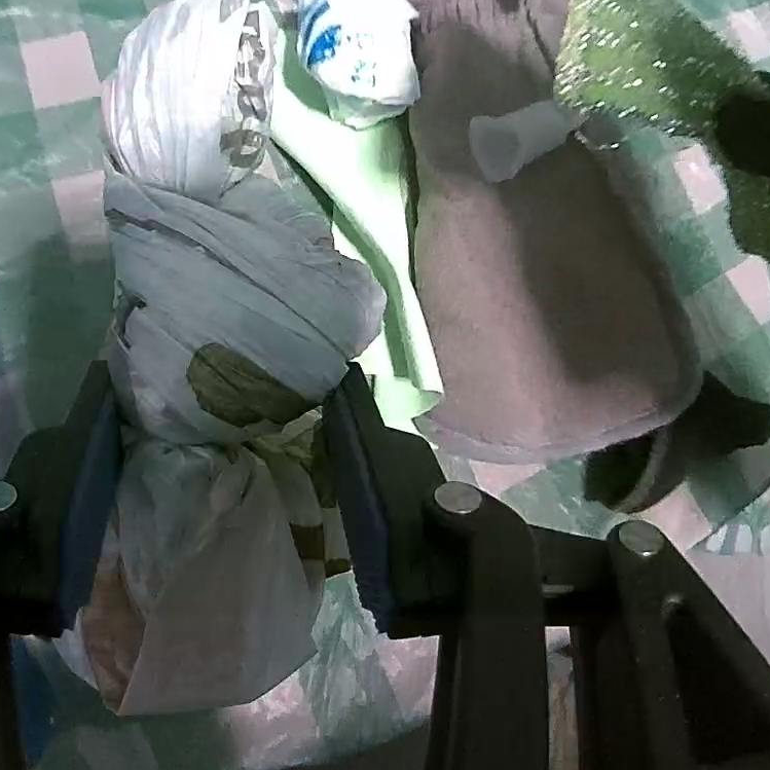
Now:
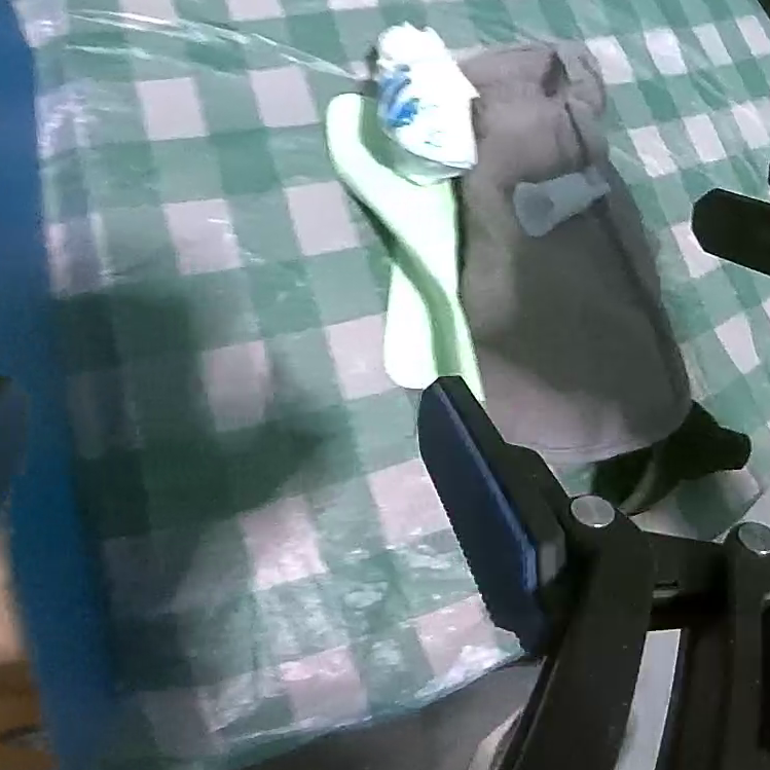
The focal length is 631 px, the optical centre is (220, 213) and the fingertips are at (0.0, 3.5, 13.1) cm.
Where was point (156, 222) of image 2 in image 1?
[40, 204]
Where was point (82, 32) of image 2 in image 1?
out of view
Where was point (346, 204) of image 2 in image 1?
[273, 159]
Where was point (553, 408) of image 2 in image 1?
[530, 393]
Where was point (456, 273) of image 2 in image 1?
[407, 234]
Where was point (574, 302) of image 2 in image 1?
[552, 259]
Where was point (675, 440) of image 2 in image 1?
[685, 419]
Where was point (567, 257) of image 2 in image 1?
[541, 204]
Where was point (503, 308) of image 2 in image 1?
[464, 273]
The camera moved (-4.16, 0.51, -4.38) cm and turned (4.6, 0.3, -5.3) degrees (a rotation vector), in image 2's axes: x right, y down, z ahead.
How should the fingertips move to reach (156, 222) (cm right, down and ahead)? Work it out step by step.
In image 1: (40, 204)
Lens distortion: small
Corrected for the turn = (40, 204) rotated by (-4.6, -0.3, 5.3) degrees = (35, 238)
Parallax in x = 35 - 156 = -121 px
Pixels from centre = 35 - 220 = -185 px
Depth = (focal length * move right - pixels from centre * move ahead) / parallax = (631 * (-4.16) - (-185) * (-4.38)) / (-121) = (-2624.96 - 810.3) / (-121) = -3435.26 / (-121) = 28.4 cm
Right of the camera = (x - centre x) * depth / focal length = (156 - 220) * 28.4 / 631 = -2.9 cm
Down from the camera = (y - centre y) * depth / focal length = (222 - 213) * 28.4 / 631 = 0.4 cm
Offset = (right, down, depth) - fingertips = (-2.9, 0.4, 28.4) - (0.0, 3.5, 13.1) = (-2.9, -3.1, 15.3) cm
Is that point where the fingertips would close? no
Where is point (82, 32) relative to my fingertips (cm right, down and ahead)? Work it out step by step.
In image 1: out of view, so can't triangulate
Depth ≈ 31.9 cm
Right of the camera ≈ -7.3 cm
Down from the camera ≈ -9.6 cm
Offset = (right, down, depth) - fingertips = (-7.3, -9.6, 31.9) - (0.0, 3.5, 13.1) = (-7.3, -13.1, 18.8) cm
Is that point where the fingertips would close? no
